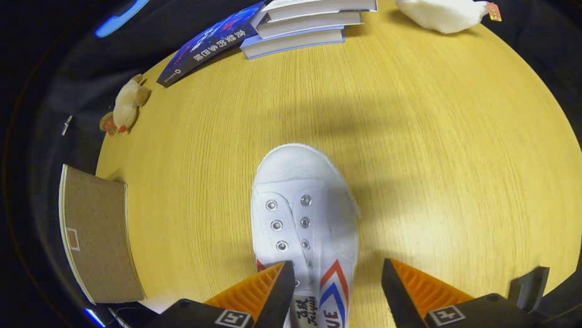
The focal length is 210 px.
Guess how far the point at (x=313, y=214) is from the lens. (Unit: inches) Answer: 5.8 inches
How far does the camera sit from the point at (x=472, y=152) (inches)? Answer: 6.0 inches
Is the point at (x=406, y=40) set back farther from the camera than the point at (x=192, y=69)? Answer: No
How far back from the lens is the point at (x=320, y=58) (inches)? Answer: 10.3 inches
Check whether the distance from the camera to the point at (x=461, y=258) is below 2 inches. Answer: No
